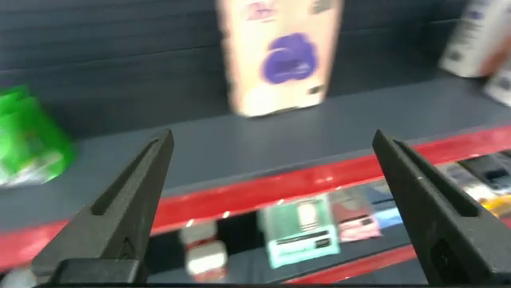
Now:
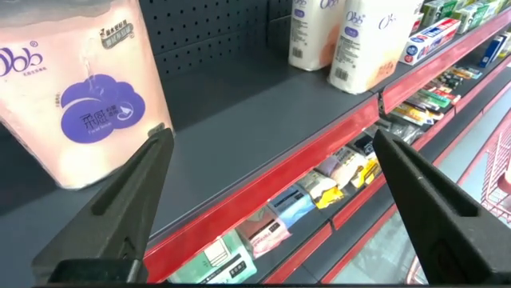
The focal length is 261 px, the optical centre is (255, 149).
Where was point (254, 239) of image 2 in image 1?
[344, 224]
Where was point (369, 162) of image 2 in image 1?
[498, 199]
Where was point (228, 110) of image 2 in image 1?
[372, 93]
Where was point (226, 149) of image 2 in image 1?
[368, 121]
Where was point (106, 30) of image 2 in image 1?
[317, 1]
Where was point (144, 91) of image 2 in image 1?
[323, 55]
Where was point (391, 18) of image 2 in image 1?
out of view
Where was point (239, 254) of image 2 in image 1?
[327, 231]
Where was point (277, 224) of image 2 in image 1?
[370, 220]
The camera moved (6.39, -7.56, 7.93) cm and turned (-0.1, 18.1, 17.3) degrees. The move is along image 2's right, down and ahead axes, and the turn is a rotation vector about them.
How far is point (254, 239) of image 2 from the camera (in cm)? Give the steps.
Match in image 1: (344, 224)
Lens distortion: small
With the camera's turn undone = (344, 224) rotated by (0.1, -18.1, -17.3) degrees = (276, 203)
Disparity in y = 203 - 239 = -36 px
Pixels from centre = 203 - 149 = 54 px
Depth = (focal length * move down - pixels from centre * move ahead) / disparity = (261 * (-7.56) - 54 * 7.93) / (-36) = (-1973.16 - 428.22) / (-36) = -2401.38 / (-36) = 66.7 cm
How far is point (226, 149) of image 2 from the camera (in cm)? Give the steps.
Match in image 1: (368, 121)
Lens distortion: small
With the camera's turn undone = (368, 121) rotated by (0.1, -18.1, -17.3) degrees = (268, 104)
Disparity in y = 104 - 149 = -45 px
Pixels from centre = 104 - 149 = -45 px
Depth = (focal length * move down - pixels from centre * move ahead) / disparity = (261 * (-7.56) - (-45) * 7.93) / (-45) = (-1973.16 - (-356.85)) / (-45) = -1616.31 / (-45) = 35.9 cm
